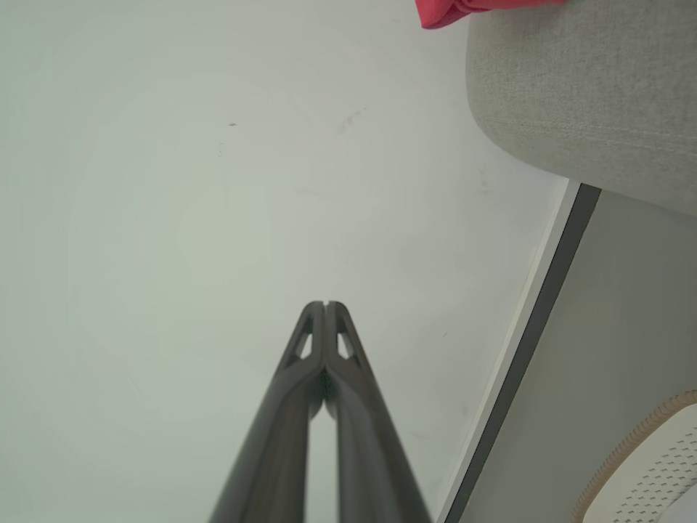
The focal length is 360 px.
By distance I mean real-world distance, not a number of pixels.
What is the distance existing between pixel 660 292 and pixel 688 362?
0.099 meters

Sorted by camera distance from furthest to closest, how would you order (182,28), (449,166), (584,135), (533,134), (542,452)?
(542,452), (449,166), (182,28), (533,134), (584,135)

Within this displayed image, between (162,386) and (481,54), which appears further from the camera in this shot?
(162,386)

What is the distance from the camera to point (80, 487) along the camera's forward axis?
0.722 m

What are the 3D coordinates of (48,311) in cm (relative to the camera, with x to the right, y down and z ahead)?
(-52.3, 8.5, 56.9)

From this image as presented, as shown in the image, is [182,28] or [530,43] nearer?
[530,43]

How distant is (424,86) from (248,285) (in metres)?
0.406

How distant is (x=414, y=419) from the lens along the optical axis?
2.444 ft

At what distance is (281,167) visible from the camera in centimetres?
53.7

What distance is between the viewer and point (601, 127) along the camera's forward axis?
0.224 m

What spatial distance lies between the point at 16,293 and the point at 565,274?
963 millimetres

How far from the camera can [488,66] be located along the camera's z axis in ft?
1.082

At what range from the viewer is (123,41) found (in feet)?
1.498

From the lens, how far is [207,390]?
663 millimetres

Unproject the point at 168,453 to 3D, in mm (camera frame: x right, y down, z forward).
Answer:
(-394, 418, 712)

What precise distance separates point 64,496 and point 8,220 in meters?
0.670

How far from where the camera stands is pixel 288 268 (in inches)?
23.36

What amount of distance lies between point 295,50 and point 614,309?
2.011 feet

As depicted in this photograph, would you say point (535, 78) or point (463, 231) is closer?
point (535, 78)

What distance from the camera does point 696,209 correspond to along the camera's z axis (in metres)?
0.210

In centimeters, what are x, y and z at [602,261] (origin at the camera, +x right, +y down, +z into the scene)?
(41.9, 0.0, 60.2)

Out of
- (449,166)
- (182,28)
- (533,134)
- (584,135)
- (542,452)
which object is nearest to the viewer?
(584,135)

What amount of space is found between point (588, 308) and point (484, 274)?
0.598ft
